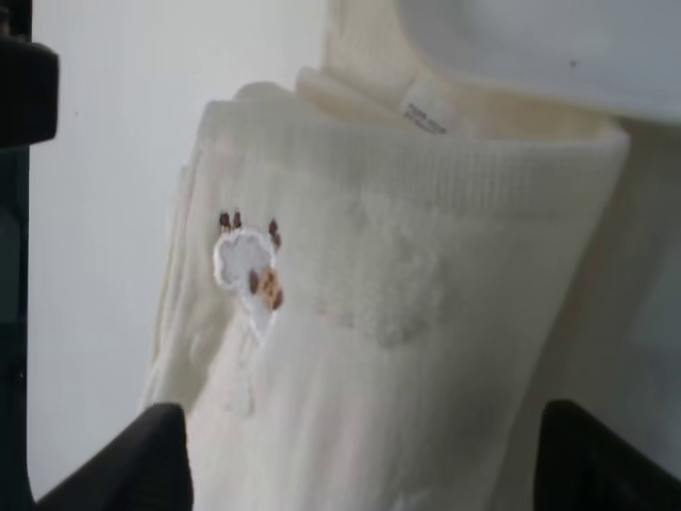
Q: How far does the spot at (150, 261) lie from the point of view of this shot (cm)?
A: I'd estimate 29.5 centimeters.
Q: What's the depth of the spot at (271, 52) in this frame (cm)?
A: Looks like 20.6 centimeters.
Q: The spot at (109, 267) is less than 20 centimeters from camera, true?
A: no
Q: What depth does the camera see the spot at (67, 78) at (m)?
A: 0.358 meters, roughly.
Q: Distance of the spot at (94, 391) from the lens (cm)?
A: Looks like 37.6 centimeters.
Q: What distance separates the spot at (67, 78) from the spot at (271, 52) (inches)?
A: Looks like 7.9 inches.
